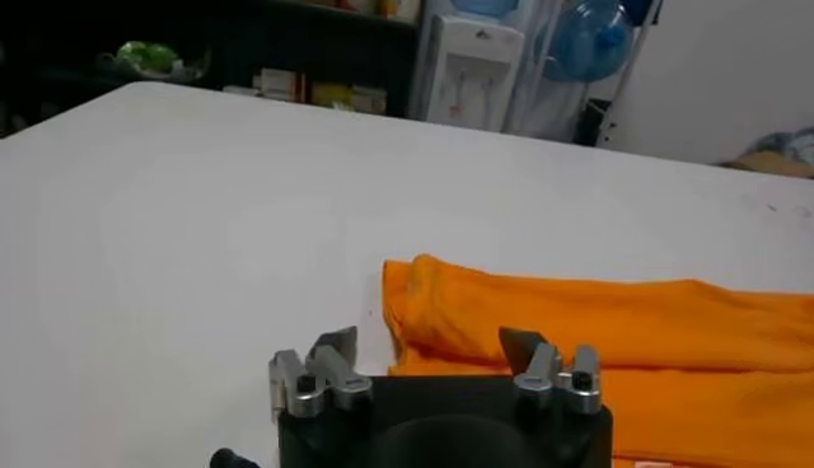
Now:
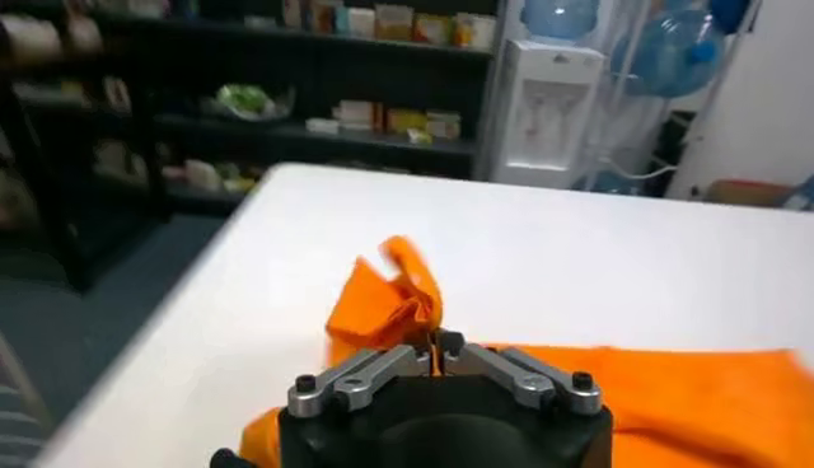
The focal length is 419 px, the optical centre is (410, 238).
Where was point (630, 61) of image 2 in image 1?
[548, 45]
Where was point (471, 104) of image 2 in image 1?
[396, 80]
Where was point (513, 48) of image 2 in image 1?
[437, 22]
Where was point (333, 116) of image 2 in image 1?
[253, 85]
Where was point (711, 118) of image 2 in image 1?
[622, 107]
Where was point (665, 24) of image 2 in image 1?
[580, 8]
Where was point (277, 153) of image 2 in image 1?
hidden
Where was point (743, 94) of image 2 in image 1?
[652, 89]
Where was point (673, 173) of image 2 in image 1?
hidden
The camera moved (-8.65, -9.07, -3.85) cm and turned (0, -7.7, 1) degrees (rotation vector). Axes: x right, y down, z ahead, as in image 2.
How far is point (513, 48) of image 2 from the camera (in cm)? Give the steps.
Same point in image 1: (437, 22)
Lens distortion: small
With the camera's turn undone = (437, 22) rotated by (0, 7.7, -1) degrees = (491, 17)
Shift in y = 17 - 48 = -31 px
Pixels from centre = 17 - 238 = -221 px
Depth = (focal length * move down - pixels from centre * move ahead) / shift = (419 * (-9.07) - (-221) * (-3.85)) / (-31) = (-3800.33 - 850.85) / (-31) = -4651.18 / (-31) = 150.0 cm
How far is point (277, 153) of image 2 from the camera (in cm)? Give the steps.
Same point in image 1: hidden, so can't triangulate
Estimated depth ≈ 195.7 cm
